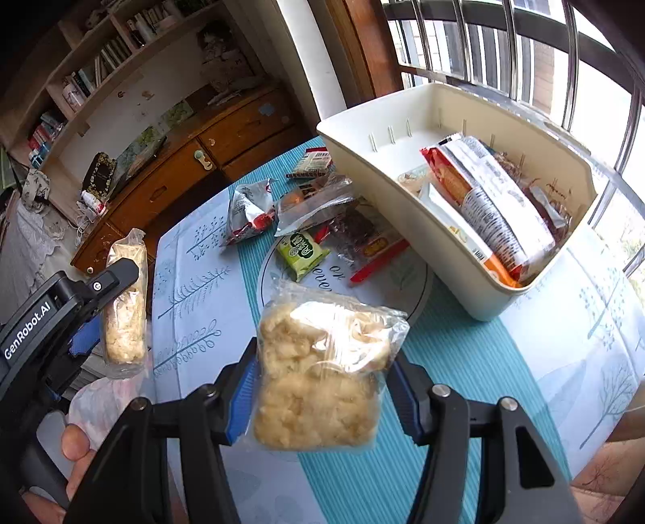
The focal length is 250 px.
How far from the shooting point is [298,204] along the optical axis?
10.55 inches

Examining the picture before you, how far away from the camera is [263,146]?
796 millimetres

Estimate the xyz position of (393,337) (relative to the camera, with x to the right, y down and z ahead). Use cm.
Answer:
(2.9, 2.5, 9.8)

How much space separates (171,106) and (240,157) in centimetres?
65.7

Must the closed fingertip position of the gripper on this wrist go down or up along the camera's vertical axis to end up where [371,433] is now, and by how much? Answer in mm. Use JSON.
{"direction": "down", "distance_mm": 29}

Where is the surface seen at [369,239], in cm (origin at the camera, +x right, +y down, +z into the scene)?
(5.0, -4.3, 26.8)

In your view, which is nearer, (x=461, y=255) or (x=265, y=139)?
(x=461, y=255)

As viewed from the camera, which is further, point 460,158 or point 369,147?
point 369,147

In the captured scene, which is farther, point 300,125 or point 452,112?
point 300,125

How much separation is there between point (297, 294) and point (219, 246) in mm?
309

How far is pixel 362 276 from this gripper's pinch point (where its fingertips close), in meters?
0.136

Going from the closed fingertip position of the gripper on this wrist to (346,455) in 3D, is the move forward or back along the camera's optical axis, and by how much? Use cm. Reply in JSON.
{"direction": "forward", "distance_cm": 5.0}

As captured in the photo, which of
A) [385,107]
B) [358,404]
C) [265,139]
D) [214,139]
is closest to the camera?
[358,404]

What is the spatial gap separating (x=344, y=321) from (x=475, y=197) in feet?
0.582

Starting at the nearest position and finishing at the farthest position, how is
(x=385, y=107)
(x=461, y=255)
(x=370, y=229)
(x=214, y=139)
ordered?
(x=461, y=255), (x=370, y=229), (x=385, y=107), (x=214, y=139)

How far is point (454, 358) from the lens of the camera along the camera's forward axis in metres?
0.193

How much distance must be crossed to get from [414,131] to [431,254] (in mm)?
278

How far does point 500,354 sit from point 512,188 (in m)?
0.155

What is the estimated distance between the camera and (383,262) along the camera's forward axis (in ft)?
0.839

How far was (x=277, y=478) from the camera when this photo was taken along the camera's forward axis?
0.597ft

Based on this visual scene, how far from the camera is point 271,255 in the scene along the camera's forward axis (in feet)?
1.049

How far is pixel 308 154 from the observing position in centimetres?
39.5

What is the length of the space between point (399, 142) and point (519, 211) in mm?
263

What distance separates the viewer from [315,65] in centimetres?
46.0

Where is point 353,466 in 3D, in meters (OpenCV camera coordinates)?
(0.027, 0.169, 0.172)

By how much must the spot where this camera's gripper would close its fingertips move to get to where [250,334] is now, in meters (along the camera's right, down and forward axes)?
(-0.085, 0.029, 0.143)

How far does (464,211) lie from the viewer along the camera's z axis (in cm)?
20.0
